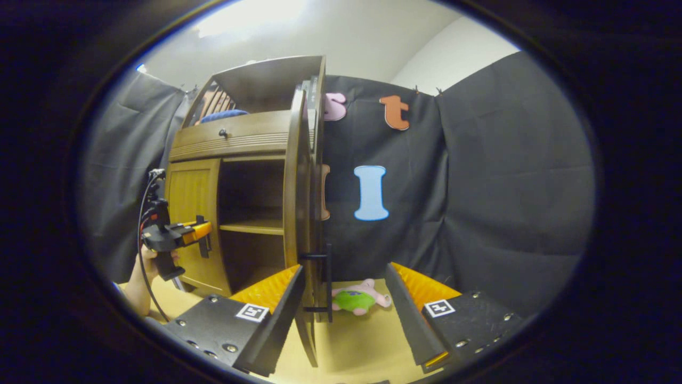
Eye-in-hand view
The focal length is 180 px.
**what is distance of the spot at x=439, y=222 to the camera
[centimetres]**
89.1 cm

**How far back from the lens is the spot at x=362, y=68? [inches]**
68.0 in

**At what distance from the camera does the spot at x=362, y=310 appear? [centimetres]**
45.5 cm

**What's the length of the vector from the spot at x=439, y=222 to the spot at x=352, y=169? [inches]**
24.7 in

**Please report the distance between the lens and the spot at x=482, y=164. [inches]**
25.9 in

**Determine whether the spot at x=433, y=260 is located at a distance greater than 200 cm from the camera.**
No

